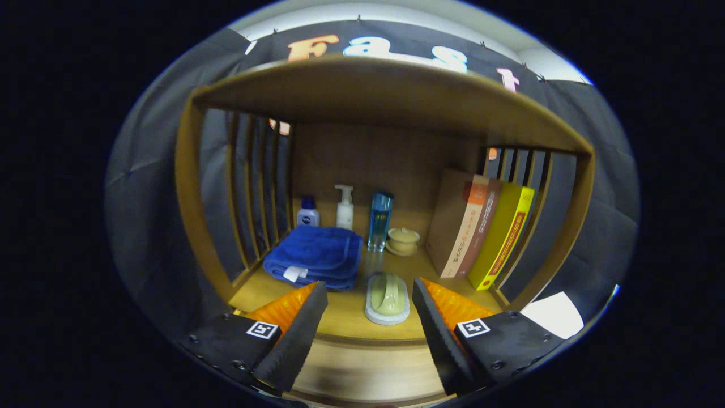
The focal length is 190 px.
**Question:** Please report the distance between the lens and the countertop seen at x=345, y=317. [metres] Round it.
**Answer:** 0.27

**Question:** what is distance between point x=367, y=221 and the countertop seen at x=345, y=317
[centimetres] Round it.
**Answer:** 33

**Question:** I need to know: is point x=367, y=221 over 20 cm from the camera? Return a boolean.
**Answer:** true

